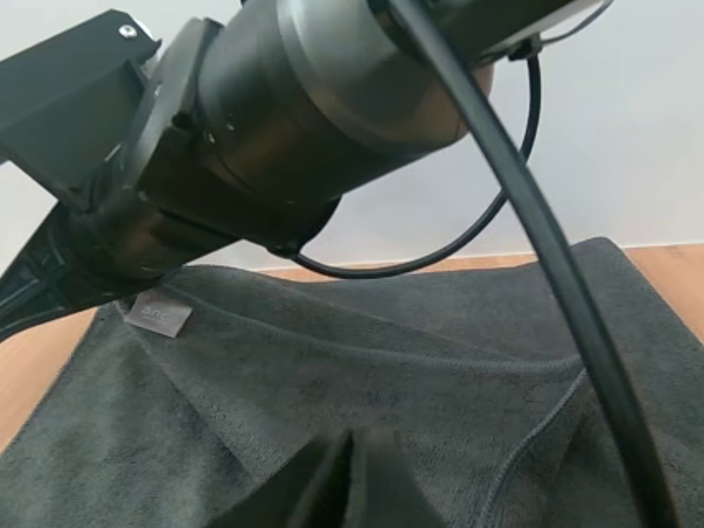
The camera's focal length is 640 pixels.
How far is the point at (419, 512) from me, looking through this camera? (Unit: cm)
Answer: 8.6 centimeters.
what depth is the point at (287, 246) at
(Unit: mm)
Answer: 239 millimeters.
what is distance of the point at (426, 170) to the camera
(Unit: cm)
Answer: 46.0 centimeters.
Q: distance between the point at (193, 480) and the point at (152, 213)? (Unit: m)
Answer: 0.135 meters.
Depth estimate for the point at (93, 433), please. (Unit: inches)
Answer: 13.9 inches.
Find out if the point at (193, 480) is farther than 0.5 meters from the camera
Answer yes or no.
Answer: No.
